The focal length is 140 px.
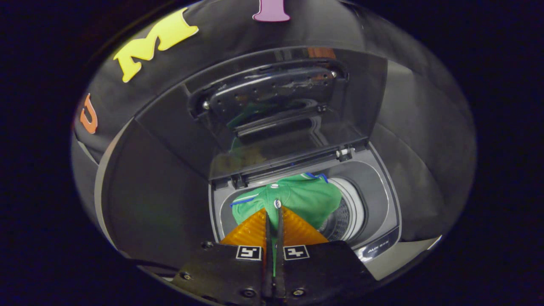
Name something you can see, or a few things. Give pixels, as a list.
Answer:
- green garment (306, 197)
- grey control strip (380, 246)
- top-loading washing machine (382, 186)

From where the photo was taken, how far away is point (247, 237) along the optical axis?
0.252 feet

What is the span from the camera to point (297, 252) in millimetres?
55

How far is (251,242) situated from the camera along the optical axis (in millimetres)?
72

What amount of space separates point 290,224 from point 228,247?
0.055m

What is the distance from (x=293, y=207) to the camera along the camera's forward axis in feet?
0.398

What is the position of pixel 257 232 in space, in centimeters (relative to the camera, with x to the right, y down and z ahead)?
(-1.4, 6.5, 8.5)

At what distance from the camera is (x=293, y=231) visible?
0.085m

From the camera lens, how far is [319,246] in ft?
0.192

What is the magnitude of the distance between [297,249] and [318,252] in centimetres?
1.2

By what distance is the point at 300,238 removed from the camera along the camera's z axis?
0.076 meters

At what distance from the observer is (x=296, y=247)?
0.059 m

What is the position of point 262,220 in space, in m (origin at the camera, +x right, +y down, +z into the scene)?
(-0.011, 0.063, 0.103)
